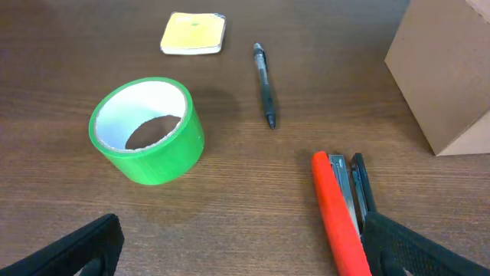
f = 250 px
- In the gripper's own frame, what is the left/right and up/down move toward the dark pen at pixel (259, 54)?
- Slide 1.7 centimetres to the right and 3.0 centimetres up.
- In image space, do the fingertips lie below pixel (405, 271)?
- No.
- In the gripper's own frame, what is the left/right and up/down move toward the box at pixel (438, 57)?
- Slide 16.5 centimetres to the right and 4.2 centimetres up.
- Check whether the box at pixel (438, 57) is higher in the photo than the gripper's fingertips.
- Yes.
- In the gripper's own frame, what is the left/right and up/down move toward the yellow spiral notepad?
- Slide 7.1 centimetres to the left and 5.6 centimetres up.
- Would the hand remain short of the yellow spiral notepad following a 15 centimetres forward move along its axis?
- yes
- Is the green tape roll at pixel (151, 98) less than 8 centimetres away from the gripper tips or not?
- no
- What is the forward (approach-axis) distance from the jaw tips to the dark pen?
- Around 25.7 centimetres forward.
